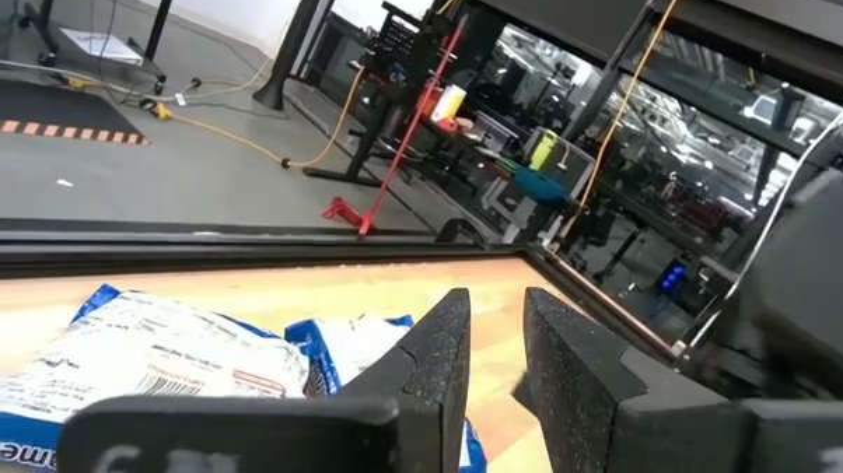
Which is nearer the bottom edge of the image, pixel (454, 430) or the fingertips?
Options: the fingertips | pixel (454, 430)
pixel (454, 430)
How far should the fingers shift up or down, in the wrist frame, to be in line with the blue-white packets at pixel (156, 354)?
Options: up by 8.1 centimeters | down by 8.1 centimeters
down by 8.1 centimeters
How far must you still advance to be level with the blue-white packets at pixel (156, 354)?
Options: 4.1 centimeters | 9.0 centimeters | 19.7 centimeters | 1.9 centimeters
9.0 centimeters
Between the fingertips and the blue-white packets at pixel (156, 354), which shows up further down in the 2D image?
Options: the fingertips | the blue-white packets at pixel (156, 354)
the blue-white packets at pixel (156, 354)
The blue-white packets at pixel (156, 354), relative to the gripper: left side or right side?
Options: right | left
left
